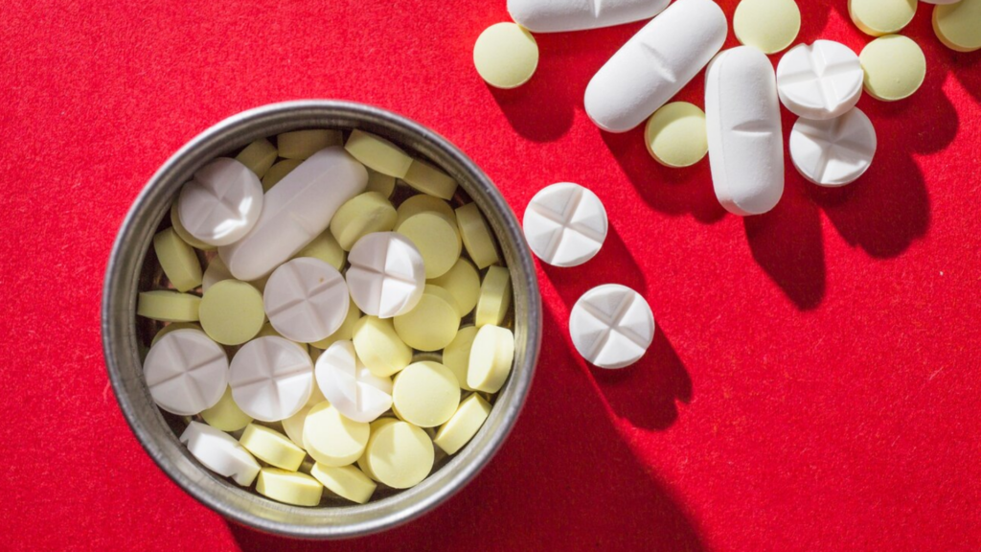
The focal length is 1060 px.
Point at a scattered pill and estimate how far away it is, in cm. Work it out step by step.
Location: (744, 130)
Endpoints: (739, 46), (750, 213)
Apparent size = √((750 - 739)² + (213 - 46)²) = 167 px
Actual size ≈ 1.8 cm
Depth = focal length × actual size / apparent size = 1060 × 1.8 / 167 = 11.4 cm
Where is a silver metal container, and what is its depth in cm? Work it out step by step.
Location: (137, 274)
Endpoints: (140, 195), (485, 463)
Apparent size = √((485 - 140)² + (463 - 195)²) = 437 px
Actual size ≈ 4.1 cm
Depth = focal length × actual size / apparent size = 1060 × 4.1 / 437 = 9.9 cm
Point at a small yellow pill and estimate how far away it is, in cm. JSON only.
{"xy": [505, 55], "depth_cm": 11.7}
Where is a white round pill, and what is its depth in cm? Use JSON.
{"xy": [832, 149], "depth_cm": 11.9}
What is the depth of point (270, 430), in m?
0.110
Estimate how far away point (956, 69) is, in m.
0.123
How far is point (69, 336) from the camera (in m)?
0.121
